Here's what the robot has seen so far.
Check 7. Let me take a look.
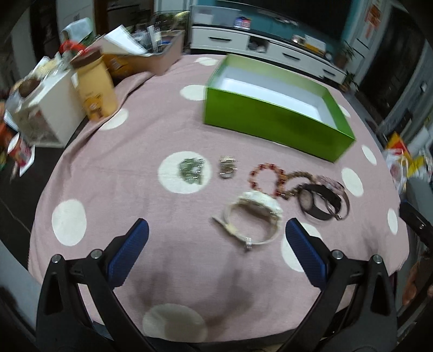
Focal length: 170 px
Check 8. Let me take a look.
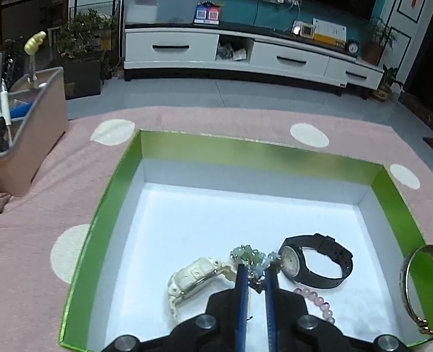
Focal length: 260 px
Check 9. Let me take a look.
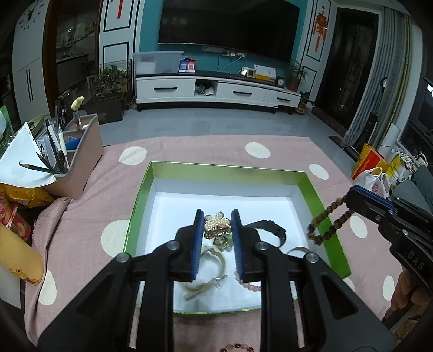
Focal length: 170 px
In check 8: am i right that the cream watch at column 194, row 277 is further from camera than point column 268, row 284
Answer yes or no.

Yes

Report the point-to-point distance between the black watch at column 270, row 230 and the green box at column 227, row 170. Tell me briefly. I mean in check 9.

About 0.124 meters, straight-line.

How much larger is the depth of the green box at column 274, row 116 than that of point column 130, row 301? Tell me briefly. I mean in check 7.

Roughly 0.111 meters farther from the camera.

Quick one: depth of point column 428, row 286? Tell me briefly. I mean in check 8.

About 0.154 meters from the camera.

